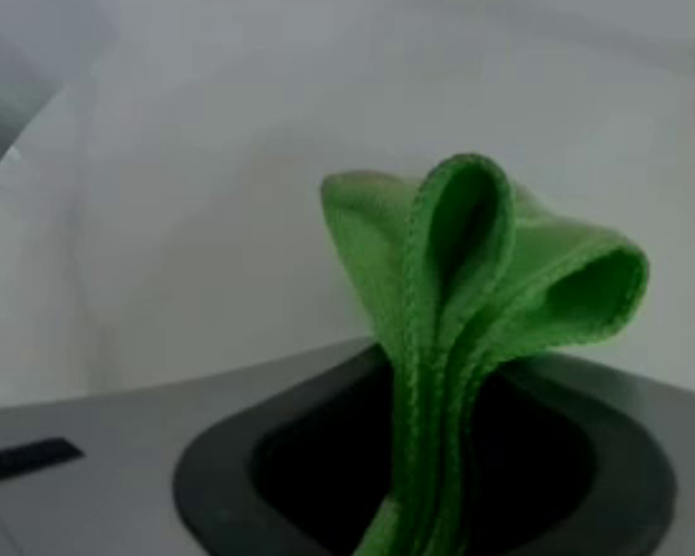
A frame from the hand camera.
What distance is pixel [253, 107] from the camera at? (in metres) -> approx. 0.232 metres
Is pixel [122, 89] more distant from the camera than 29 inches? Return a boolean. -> false
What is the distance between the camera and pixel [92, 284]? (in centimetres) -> approx. 21.4 centimetres
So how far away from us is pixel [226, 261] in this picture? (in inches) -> approx. 7.2 inches
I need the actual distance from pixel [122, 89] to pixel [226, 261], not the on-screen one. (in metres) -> approx. 0.283 metres
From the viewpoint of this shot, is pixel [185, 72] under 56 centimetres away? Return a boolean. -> true
